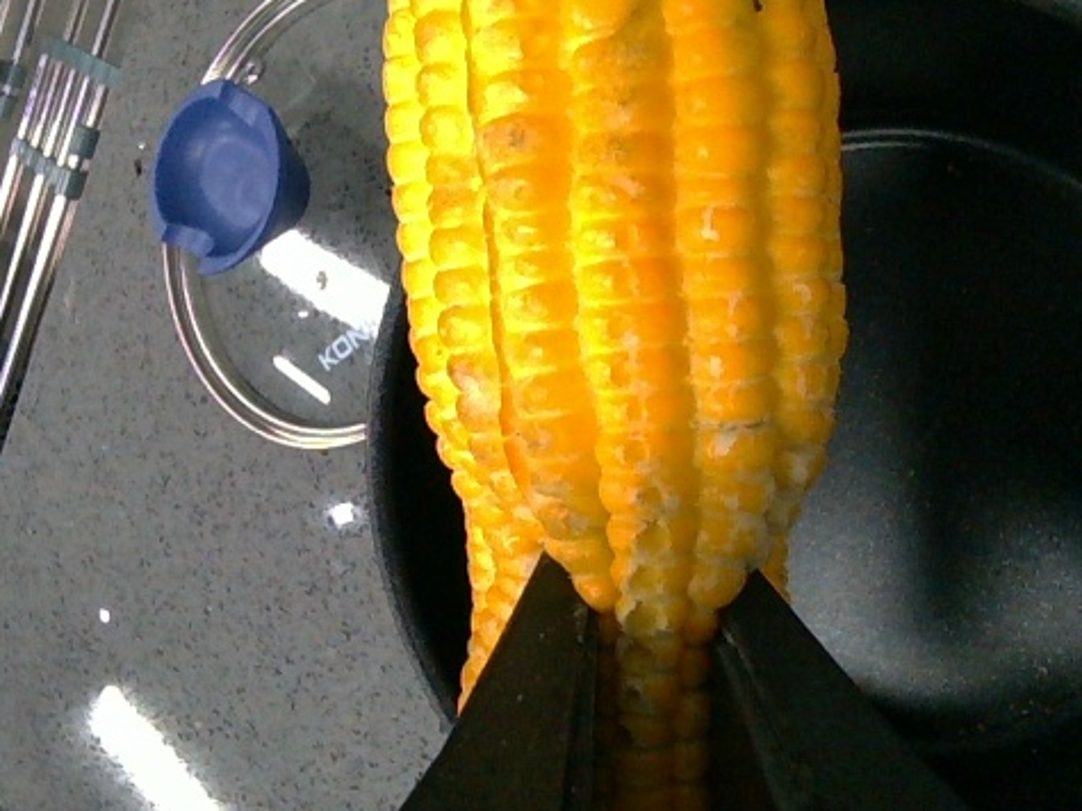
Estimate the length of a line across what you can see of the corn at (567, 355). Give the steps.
Physical size ≈ 4.3 cm
Opposite edges: (418, 361), (844, 345)
Size in the image = √((844 − 418)² + (361 − 345)²) = 426 px
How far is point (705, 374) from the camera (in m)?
0.082
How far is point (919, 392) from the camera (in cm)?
21.6
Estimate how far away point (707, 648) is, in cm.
8.2
